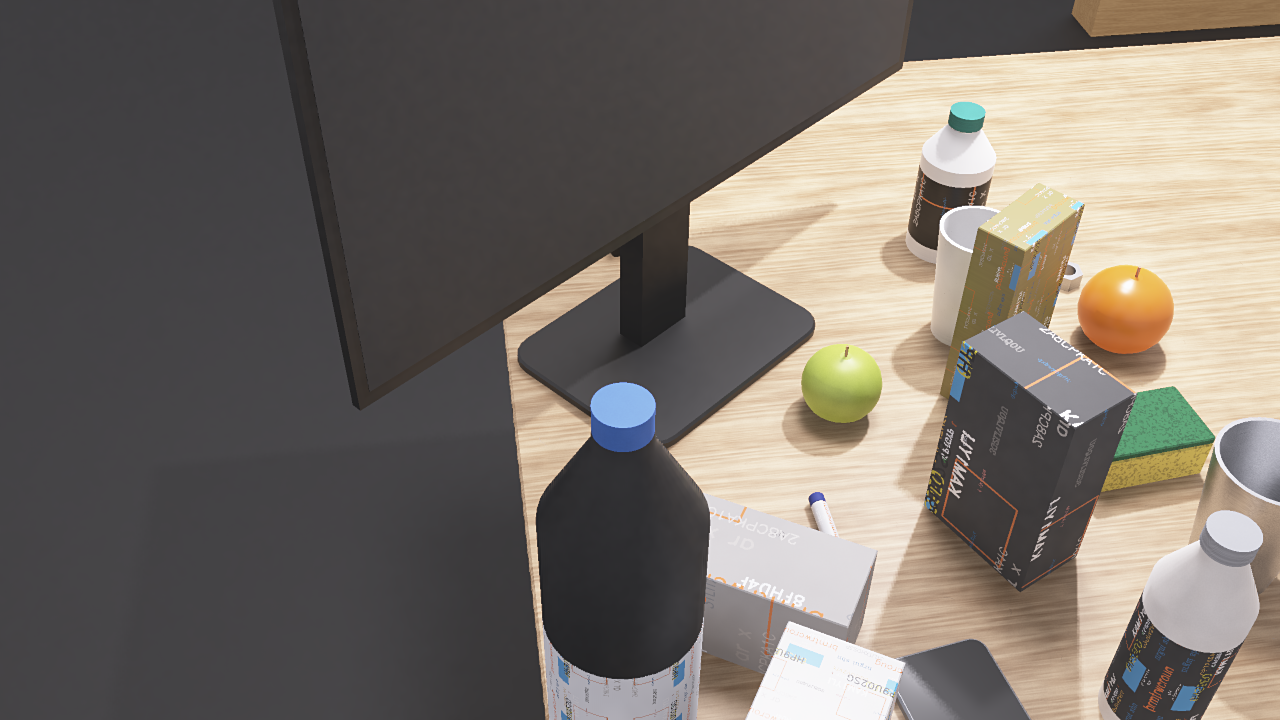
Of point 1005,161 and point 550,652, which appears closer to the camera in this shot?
point 550,652

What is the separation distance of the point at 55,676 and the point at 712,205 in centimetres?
109.9

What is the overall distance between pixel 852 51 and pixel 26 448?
149.7 cm

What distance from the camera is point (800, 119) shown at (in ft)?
3.506

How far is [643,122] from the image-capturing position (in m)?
0.908

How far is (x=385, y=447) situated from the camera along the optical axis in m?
1.990

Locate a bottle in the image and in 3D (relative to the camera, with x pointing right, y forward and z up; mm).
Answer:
[950,176], at (270, 1113, 159)

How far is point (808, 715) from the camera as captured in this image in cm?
64.6

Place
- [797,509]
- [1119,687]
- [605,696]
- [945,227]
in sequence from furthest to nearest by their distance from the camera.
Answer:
[945,227] → [797,509] → [1119,687] → [605,696]

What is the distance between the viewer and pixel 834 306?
44.51 inches

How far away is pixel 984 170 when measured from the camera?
3.650 ft

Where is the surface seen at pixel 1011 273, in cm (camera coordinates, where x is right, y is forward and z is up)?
(27.0, 93.3, 6.3)

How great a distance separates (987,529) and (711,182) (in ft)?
1.113

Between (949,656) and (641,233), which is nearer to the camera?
(949,656)

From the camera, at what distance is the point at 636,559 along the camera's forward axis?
2.001 ft

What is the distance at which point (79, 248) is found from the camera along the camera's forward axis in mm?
2354

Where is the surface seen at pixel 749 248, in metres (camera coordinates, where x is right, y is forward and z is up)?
(0.102, 1.191, 0.104)

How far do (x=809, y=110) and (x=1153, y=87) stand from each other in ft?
1.810
